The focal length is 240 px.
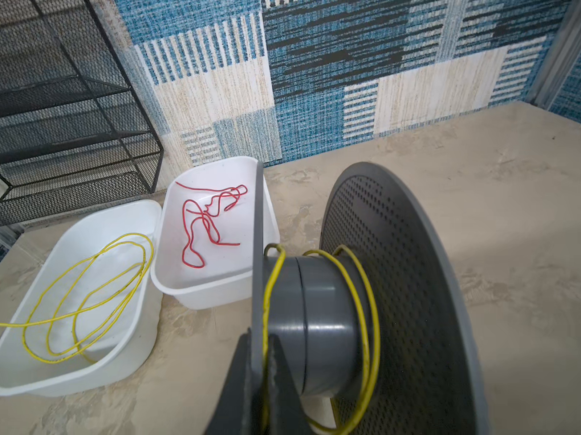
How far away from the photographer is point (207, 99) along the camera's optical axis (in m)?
0.44

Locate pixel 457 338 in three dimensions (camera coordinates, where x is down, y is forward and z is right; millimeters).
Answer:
(32, 77, 46)

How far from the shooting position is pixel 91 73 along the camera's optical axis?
0.37m

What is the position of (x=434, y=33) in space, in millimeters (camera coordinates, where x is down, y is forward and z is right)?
(-315, 474, 260)

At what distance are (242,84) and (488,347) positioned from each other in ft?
1.58

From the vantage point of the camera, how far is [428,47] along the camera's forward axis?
48.7 cm

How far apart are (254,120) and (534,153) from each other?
485 mm

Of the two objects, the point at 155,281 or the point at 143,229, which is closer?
the point at 155,281

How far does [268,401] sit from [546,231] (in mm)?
432

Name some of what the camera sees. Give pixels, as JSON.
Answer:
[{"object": "white tub", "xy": [39, 380]}, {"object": "grey spool", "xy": [322, 301]}]

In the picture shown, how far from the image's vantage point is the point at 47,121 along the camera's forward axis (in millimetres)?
389

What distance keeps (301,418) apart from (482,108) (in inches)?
28.82

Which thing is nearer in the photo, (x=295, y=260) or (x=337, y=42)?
(x=295, y=260)

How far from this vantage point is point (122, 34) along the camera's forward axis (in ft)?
1.15

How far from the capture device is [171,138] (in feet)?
1.53

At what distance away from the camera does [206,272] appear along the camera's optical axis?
34.4 cm

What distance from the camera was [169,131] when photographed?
457mm

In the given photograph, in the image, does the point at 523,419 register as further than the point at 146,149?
No
